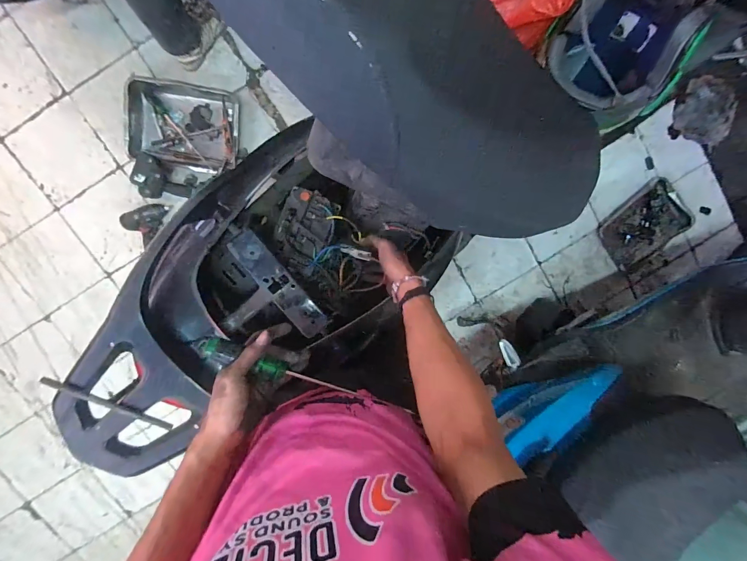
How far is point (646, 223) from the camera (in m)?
1.410
